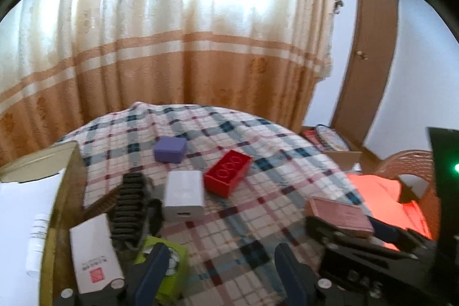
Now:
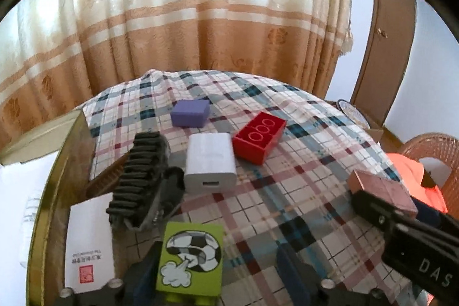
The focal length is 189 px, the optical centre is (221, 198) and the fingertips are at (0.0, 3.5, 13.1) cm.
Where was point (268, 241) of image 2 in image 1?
[229, 260]
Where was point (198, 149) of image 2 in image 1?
[174, 185]
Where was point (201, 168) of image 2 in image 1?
[175, 201]
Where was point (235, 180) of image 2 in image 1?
[203, 211]
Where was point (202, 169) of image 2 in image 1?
[176, 202]
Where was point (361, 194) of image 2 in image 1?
[311, 219]
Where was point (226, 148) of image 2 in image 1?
[196, 185]
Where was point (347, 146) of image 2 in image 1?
[309, 176]
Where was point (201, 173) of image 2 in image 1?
[176, 206]
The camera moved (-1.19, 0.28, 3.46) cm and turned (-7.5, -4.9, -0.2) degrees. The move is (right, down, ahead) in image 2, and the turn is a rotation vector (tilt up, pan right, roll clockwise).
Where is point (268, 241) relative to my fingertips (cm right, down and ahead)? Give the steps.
Match in image 1: (229, 260)
Lens distortion: small
Corrected for the turn = (229, 260) rotated by (7.5, 4.9, 0.2) degrees = (245, 234)
Shift in x = 245 - 268 = -23 px
Pixels from centre = 245 - 221 = 24 px
Depth = (focal length * move right - pixels from centre * move ahead) / shift = (189 * (-1.19) - 24 * 3.46) / (-23) = (-224.91 - 83.04) / (-23) = -307.95 / (-23) = 13.4 cm
Right of the camera ~ 3.4 cm
Down from the camera ~ 3.2 cm
Offset = (right, down, depth) - fingertips = (3.4, 3.2, 13.4) - (0.0, 3.5, 13.1) = (3.4, -0.3, 0.3) cm
Is that point where the fingertips would close? maybe
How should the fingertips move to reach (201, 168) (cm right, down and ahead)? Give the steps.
Match in image 1: (175, 201)
Lens distortion: small
Corrected for the turn = (175, 201) rotated by (7.5, 4.9, 0.2) degrees = (192, 176)
Shift in x = 192 - 201 = -9 px, too small to triangulate
Depth ~ 13.6 cm
Right of the camera = (x - centre x) * depth / focal length = (201 - 221) * 13.6 / 189 = -1.4 cm
Down from the camera = (y - centre y) * depth / focal length = (168 - 198) * 13.6 / 189 = -2.2 cm
Offset = (right, down, depth) - fingertips = (-1.4, -2.2, 13.6) - (0.0, 3.5, 13.1) = (-1.4, -5.7, 0.5) cm
Is that point where the fingertips would close? no
